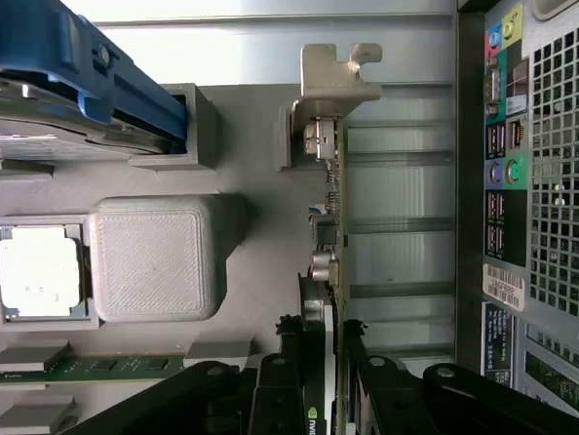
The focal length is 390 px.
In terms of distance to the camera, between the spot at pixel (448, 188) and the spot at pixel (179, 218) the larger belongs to the spot at pixel (448, 188).
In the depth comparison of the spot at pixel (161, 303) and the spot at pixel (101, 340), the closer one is the spot at pixel (161, 303).
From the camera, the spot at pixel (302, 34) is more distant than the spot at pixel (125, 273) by 13.6 cm.
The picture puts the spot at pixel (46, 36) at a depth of 7.2 cm.
